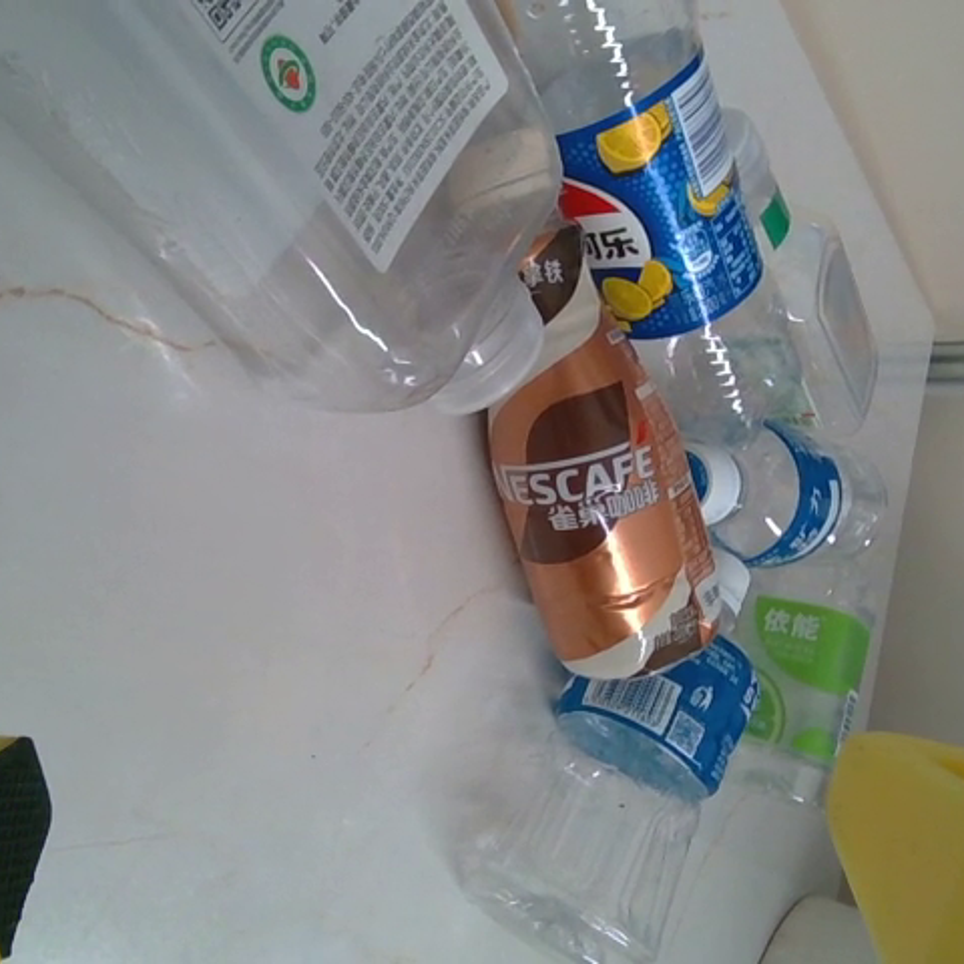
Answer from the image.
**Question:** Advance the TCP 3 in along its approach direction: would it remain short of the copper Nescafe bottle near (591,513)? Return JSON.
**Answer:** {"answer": true}

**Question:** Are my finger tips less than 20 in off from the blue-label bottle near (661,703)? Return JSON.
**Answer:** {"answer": true}

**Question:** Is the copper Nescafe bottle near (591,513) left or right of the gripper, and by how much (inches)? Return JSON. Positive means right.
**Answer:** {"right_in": 1.8}

